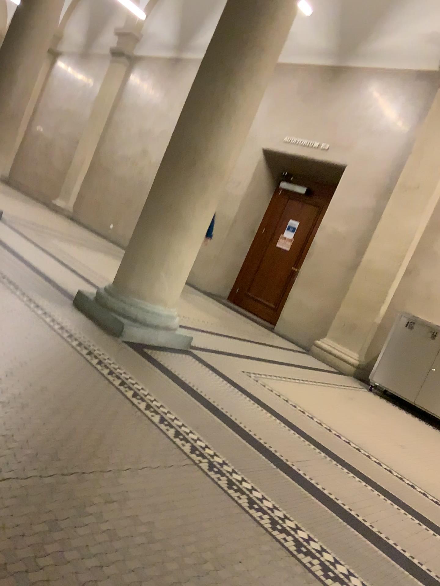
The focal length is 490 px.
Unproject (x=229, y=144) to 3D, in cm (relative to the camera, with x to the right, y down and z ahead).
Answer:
(7, -105, 360)

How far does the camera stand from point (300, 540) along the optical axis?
1818 mm

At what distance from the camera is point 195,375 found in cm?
327

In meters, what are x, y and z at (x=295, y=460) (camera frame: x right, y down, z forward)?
(0.40, 0.91, 2.57)

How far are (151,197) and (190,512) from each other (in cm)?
254

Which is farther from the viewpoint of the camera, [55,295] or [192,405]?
[55,295]

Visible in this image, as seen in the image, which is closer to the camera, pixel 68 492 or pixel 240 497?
pixel 68 492

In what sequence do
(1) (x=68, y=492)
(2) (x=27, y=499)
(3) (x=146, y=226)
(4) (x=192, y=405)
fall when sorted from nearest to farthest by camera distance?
(2) (x=27, y=499) → (1) (x=68, y=492) → (4) (x=192, y=405) → (3) (x=146, y=226)

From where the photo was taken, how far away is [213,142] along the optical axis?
3576 mm

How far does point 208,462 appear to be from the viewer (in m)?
2.11

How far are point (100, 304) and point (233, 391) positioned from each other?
46.0 inches

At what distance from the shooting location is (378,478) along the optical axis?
2811 mm

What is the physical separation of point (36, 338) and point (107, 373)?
43 centimetres

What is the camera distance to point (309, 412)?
3627 millimetres

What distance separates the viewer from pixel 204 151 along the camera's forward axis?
141 inches

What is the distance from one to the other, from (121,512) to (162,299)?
7.59ft

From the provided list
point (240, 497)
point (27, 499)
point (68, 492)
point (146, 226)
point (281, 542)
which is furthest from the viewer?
point (146, 226)

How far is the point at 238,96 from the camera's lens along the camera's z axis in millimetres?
3529

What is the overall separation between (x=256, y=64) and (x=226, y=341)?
7.97 feet

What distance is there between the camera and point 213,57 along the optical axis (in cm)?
359

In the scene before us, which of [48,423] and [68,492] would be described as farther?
[48,423]

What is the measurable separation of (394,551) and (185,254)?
7.89 feet

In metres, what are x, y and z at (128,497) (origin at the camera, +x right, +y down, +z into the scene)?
(-0.30, 0.69, 1.61)
